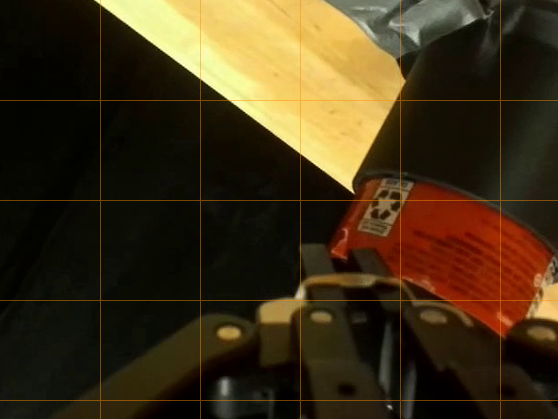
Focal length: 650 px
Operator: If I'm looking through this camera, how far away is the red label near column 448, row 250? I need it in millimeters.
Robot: 200 mm
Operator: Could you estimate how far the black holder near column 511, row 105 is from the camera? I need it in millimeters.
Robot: 213 mm
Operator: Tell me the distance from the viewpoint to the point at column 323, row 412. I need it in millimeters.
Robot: 93 mm
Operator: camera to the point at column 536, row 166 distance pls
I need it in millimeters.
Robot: 210 mm
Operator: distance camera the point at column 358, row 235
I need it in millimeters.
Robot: 215 mm
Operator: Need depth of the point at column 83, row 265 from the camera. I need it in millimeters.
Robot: 663 mm
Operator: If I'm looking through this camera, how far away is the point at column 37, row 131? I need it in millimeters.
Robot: 625 mm
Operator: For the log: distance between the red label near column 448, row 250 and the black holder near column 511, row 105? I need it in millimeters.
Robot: 52 mm
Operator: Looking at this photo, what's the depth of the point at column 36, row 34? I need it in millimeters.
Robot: 617 mm
